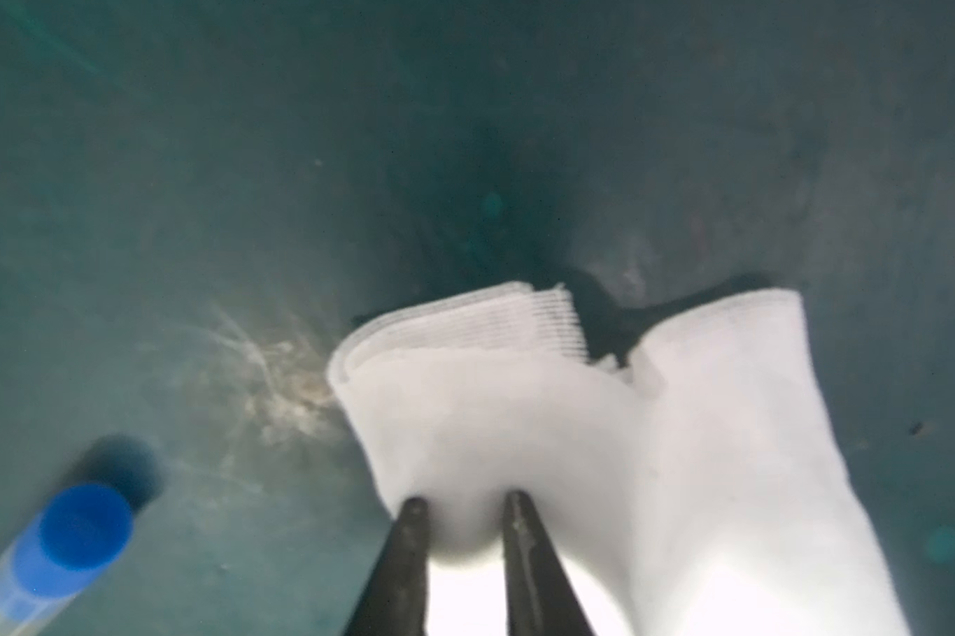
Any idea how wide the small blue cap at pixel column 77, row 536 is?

1.5cm.

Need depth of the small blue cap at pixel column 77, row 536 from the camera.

8.8cm.

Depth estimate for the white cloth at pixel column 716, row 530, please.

8.2cm.

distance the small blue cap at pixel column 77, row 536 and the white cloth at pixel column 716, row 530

11.6cm.

